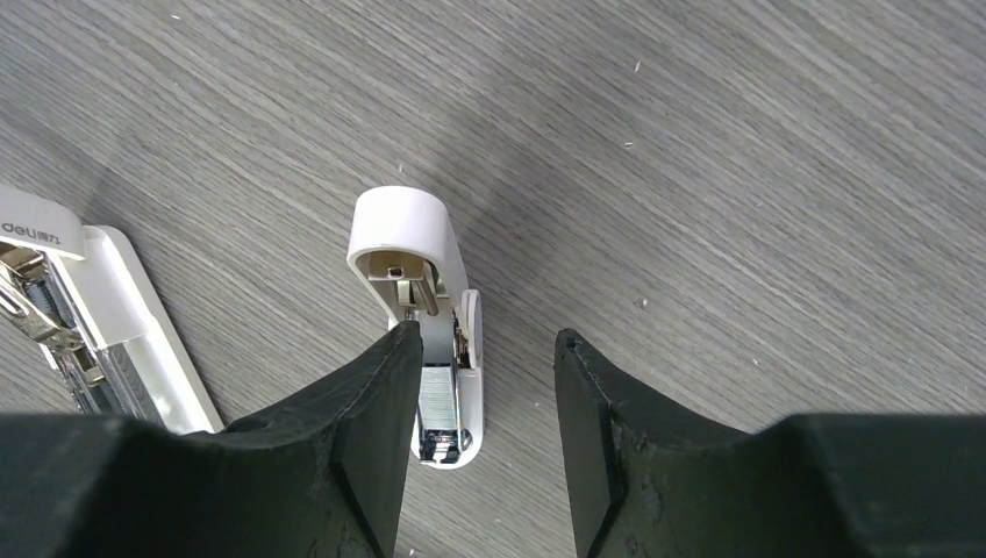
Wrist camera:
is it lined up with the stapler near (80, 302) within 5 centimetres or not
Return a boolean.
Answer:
False
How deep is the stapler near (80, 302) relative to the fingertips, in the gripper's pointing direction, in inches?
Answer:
Approximately 0.5 inches
